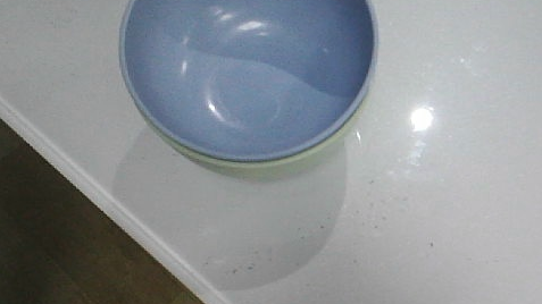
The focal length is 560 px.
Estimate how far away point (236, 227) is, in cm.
33.2
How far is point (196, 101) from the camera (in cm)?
33.7
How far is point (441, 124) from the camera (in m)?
0.366
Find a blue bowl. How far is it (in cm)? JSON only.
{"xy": [247, 42], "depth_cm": 35.6}
